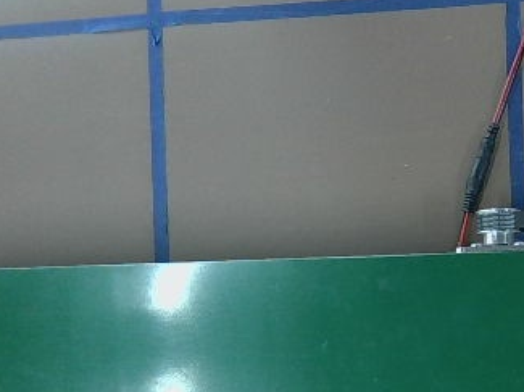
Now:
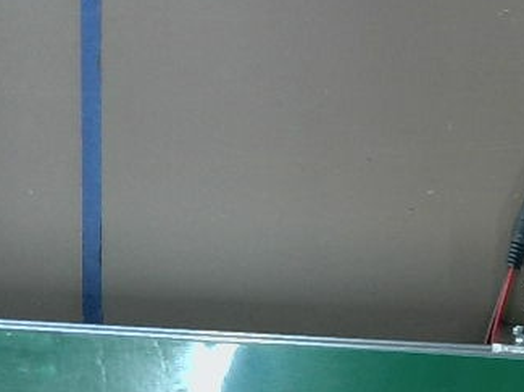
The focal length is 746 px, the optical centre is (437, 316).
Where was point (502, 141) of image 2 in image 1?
[453, 125]
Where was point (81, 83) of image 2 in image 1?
[150, 105]
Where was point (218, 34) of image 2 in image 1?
[248, 65]
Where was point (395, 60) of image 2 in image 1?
[375, 75]
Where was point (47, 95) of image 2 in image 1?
[125, 116]
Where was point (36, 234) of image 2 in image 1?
[118, 216]
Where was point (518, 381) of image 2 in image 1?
[473, 269]
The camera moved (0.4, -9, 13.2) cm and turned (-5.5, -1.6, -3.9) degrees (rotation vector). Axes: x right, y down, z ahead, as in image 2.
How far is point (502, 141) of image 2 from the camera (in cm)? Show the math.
In image 1: (453, 125)
Lens distortion: small
With the camera's turn undone = (453, 125) rotated by (5.5, 1.6, 3.9) degrees = (491, 49)
Parallax in y = 49 − 141 = -92 px
Pixels from centre = 49 − 316 = -267 px
Depth = (focal length × move down − pixels from centre × move ahead) / parallax = (746 × (-9) − (-267) × 13.2) / (-92) = (-6714 − (-3524.4)) / (-92) = -3189.6 / (-92) = 34.7 cm
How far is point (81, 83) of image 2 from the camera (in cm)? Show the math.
In image 1: (150, 105)
Lens distortion: small
With the camera's turn undone = (150, 105) rotated by (5.5, 1.6, 3.9) degrees = (182, 9)
Parallax in x = 182 − 81 = 101 px
Pixels from centre = 182 − 437 = -255 px
Depth = (focal length × move right − pixels from centre × move ahead) / parallax = (746 × 0.4 − (-255) × 13.2) / 101 = (298.4 − (-3366)) / 101 = 3664.4 / 101 = 36.3 cm
